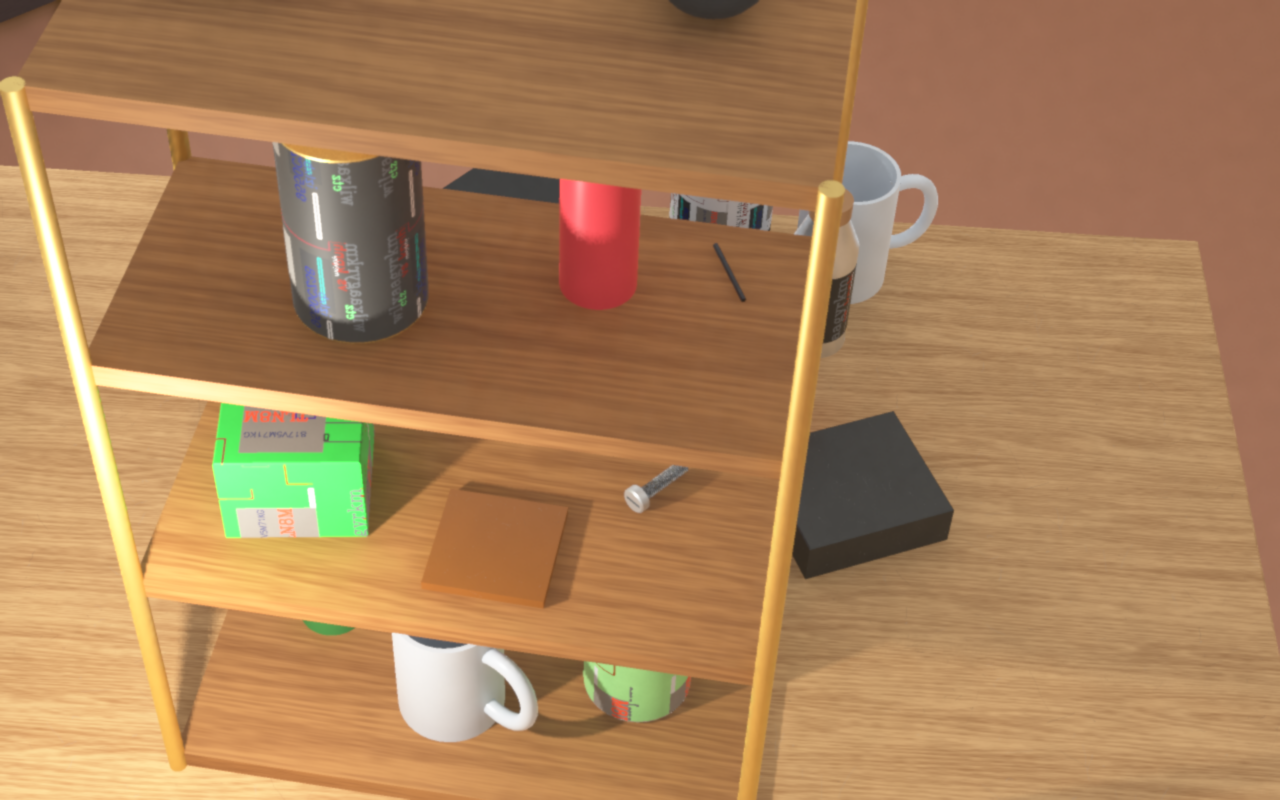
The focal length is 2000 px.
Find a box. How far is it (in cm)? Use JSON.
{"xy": [292, 473], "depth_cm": 105.5}
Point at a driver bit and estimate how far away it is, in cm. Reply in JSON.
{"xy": [729, 272], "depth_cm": 100.4}
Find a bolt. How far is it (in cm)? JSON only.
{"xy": [644, 493], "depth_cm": 110.6}
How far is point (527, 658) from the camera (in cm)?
124.9
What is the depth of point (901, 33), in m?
2.79
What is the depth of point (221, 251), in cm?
100.5
